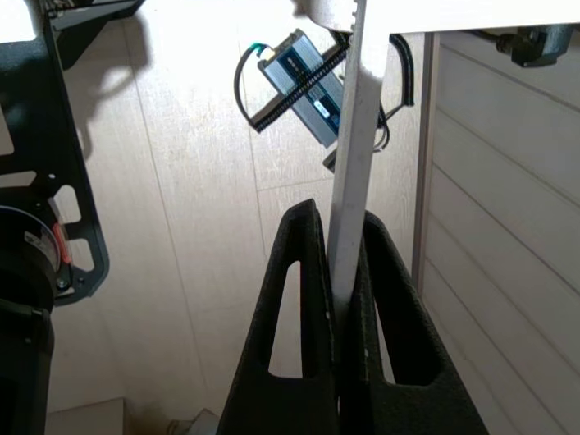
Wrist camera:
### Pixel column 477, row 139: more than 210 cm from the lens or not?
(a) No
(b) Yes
a

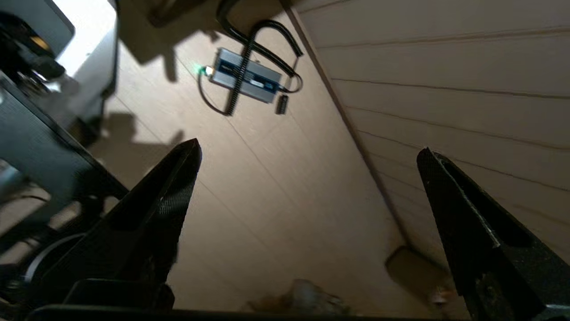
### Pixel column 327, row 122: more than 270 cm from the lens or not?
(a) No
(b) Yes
a

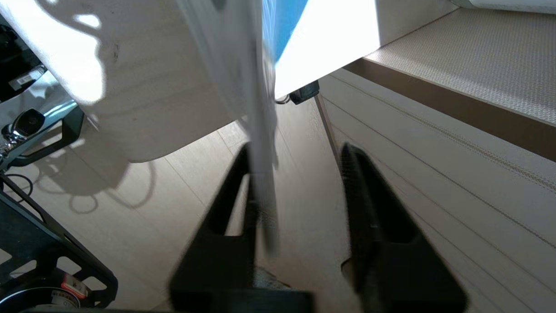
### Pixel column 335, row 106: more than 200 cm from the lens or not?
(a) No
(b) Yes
a

